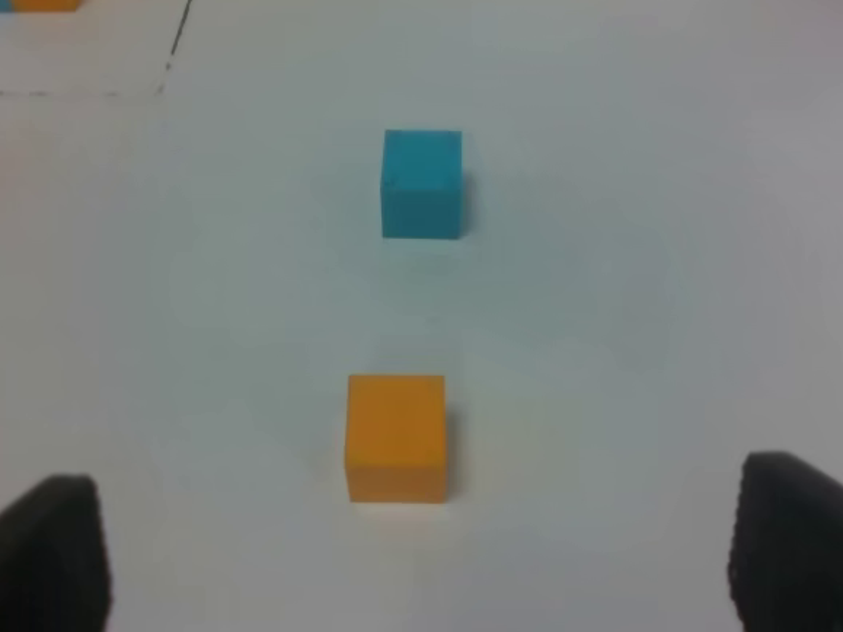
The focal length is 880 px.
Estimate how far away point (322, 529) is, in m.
0.329
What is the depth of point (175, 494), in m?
0.336
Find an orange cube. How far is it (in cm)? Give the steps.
Position in the image: (396, 412)
Edge pixels: (396, 376), (396, 501)
Size in the image = 501 - 376 = 125 px
True size ≈ 4.7 cm
Depth = focal length × true size / size in the image = 880 × 4.7 / 125 = 33.1 cm
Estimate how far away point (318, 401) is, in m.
0.361
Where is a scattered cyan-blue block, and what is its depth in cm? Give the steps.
Position in the image: (422, 165)
Edge pixels: (422, 131), (422, 238)
Size in the image = 238 - 131 = 107 px
True size ≈ 4.8 cm
Depth = focal length × true size / size in the image = 880 × 4.8 / 107 = 39.5 cm
